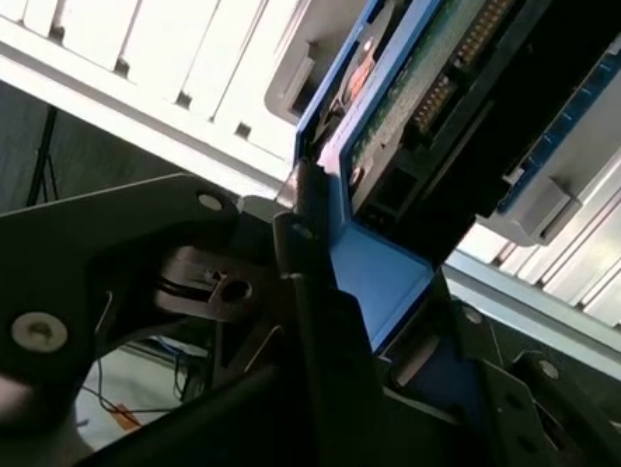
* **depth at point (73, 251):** 0.08 metres
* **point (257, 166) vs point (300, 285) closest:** Point (300, 285)
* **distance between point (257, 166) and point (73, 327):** 0.29 metres
